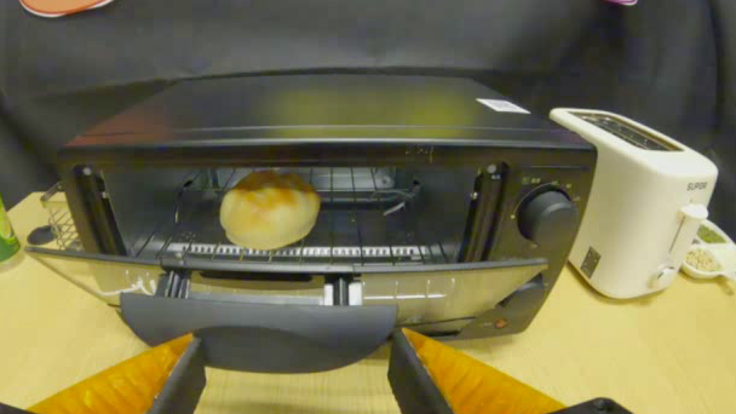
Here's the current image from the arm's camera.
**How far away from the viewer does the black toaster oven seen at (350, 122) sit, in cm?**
22.2 cm or so.

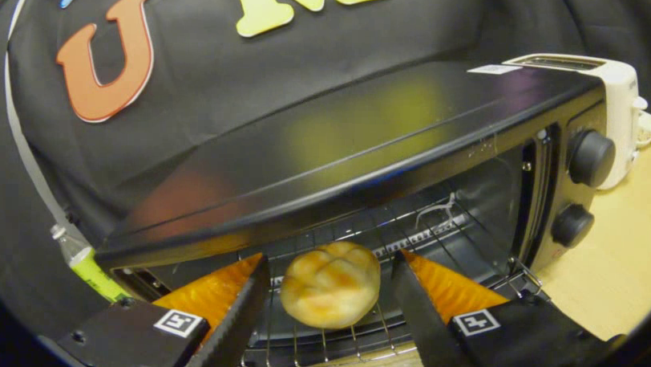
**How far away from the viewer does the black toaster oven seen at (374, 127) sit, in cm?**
12.6 cm or so.

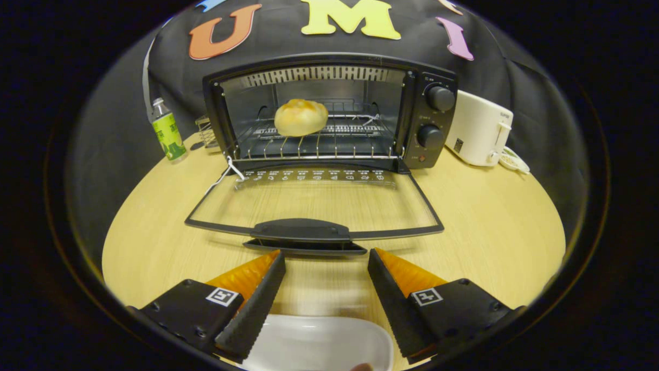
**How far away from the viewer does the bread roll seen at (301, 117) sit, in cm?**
20.0 cm or so.

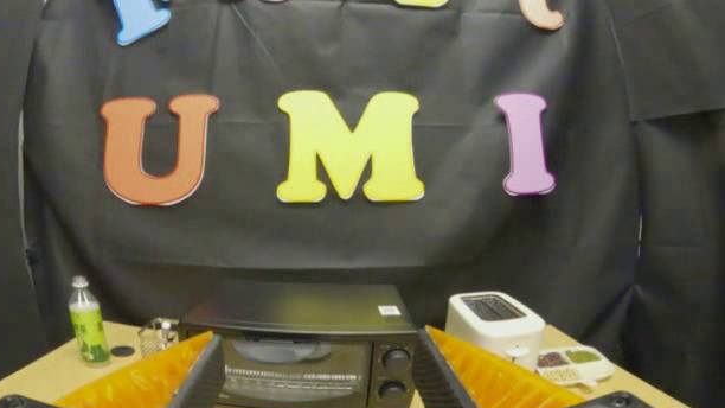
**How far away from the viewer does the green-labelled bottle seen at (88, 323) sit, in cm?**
53.0 cm or so.

